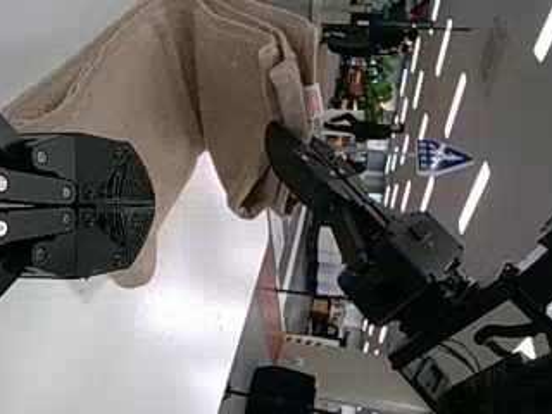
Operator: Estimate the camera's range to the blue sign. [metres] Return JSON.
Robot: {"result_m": 3.25}
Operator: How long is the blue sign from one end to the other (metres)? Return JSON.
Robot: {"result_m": 0.48}
